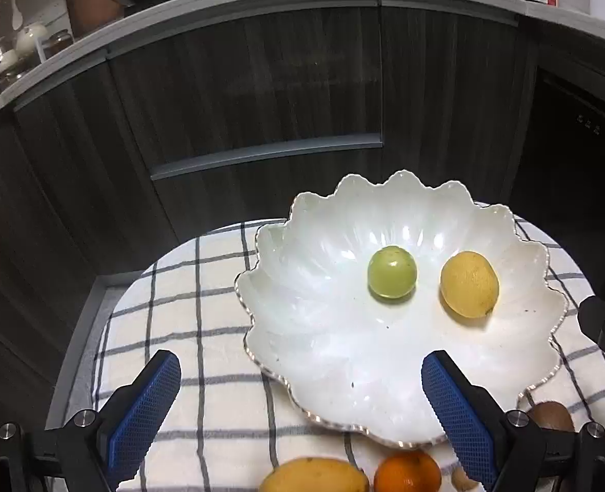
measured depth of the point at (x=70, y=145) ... 64.3 cm
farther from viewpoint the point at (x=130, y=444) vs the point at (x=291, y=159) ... the point at (x=291, y=159)
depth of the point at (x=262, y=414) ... 23.6 cm
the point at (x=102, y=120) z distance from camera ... 61.7 cm
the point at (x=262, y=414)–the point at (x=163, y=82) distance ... 67.6 cm
